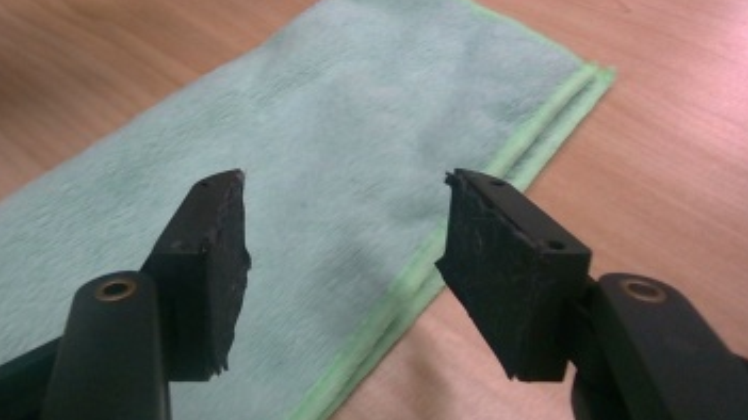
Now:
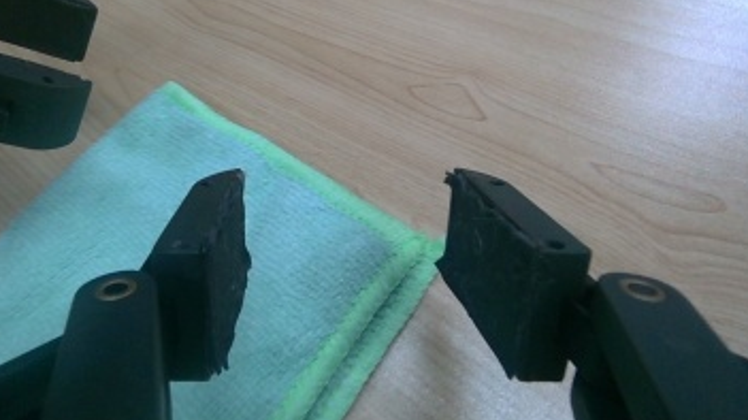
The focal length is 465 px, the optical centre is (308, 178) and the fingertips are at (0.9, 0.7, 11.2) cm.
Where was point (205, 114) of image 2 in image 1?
out of view
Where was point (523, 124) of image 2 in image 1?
[661, 16]
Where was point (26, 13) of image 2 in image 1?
out of view
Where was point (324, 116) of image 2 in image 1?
[499, 1]
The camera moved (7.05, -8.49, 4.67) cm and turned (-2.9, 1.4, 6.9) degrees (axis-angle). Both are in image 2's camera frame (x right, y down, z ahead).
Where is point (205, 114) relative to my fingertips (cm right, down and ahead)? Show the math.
Match in image 1: out of view, so can't triangulate
Depth by eye ≈ 16.5 cm
Right of the camera = (x - centre x) · depth / focal length = (205 - 308) · 16.5 / 465 = -3.7 cm
Down from the camera = (y - centre y) · depth / focal length = (114 - 178) · 16.5 / 465 = -2.3 cm
From the fingertips = (right, down, depth) - fingertips = (-3.7, -2.3, 16.5) - (0.9, 0.7, 11.2) = (-4.6, -3.0, 5.3) cm
Is that point where the fingertips would close? no
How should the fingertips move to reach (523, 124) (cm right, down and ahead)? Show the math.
Match in image 1: (661, 16)
Lens distortion: small
Without the rotation = (661, 16) rotated by (2.9, -1.4, -6.9) degrees = (627, -49)
Shift in y = -49 - 124 = -173 px
Pixels from centre = -49 - 178 = -227 px
Depth = (focal length · move down - pixels from centre · move ahead) / shift = (465 · (-8.49) - (-227) · 4.67) / (-173) = (-3947.85 - (-1060.09)) / (-173) = -2887.76 / (-173) = 16.7 cm
Right of the camera = (x - centre x) · depth / focal length = (523 - 308) · 16.7 / 465 = 7.7 cm
Down from the camera = (y - centre y) · depth / focal length = (124 - 178) · 16.7 / 465 = -1.9 cm
From the fingertips = (right, down, depth) - fingertips = (7.7, -1.9, 16.7) - (0.9, 0.7, 11.2) = (6.8, -2.6, 5.5) cm
Is that point where the fingertips would close? no
